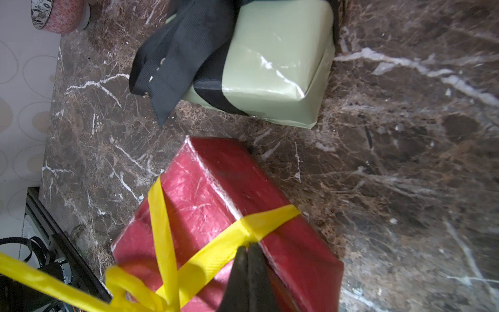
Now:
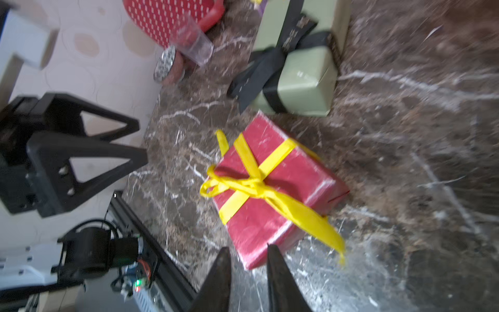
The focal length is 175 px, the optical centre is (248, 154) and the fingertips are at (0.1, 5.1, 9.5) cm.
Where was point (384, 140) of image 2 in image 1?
[403, 190]
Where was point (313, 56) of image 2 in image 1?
[296, 23]
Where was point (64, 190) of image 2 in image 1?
out of view
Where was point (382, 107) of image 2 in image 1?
[407, 129]
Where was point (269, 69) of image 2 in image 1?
[202, 39]
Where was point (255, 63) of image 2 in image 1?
[175, 20]
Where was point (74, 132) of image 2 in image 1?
out of view
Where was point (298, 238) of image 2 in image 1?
out of view
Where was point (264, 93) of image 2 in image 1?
[199, 92]
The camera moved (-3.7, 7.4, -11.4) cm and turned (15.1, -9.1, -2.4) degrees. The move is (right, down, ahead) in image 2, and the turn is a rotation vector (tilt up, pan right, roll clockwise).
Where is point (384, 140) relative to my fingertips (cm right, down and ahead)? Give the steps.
In image 1: (403, 190)
Lens distortion: small
Without the rotation = (403, 190) rotated by (-15.1, 9.1, 2.4) degrees = (482, 265)
Parallax in y = 265 - 140 = 125 px
Pixels from centre = 265 - 154 = 111 px
Depth = (focal length * move down - pixels from centre * move ahead) / parallax = (175 * 7.4 - 111 * (-11.4)) / 125 = (1295 - (-1265.4)) / 125 = 2560.4 / 125 = 20.5 cm
Right of the camera ~ 16.0 cm
Down from the camera ~ -1.5 cm
Offset = (right, down, depth) - fingertips = (16.0, -1.5, 20.5) - (0.1, 5.1, 9.5) = (15.9, -6.6, 11.0) cm
Between the fingers? no
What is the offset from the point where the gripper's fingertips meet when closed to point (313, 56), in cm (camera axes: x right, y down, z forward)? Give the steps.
In image 1: (296, 23)
Lens distortion: small, but non-square pixels can throw off triangulation
Depth ~ 21.4 cm
Right of the camera ~ 8.0 cm
Down from the camera ~ -11.2 cm
Offset = (right, down, depth) - fingertips = (8.0, -11.2, 21.4) - (0.1, 5.1, 9.5) = (7.9, -16.3, 11.9) cm
Between the fingers? no
